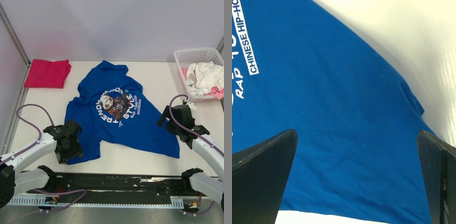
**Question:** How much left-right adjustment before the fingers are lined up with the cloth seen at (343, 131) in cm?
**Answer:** 1.5 centimeters left.

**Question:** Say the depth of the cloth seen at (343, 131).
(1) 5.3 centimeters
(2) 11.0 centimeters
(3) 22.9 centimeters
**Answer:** 3

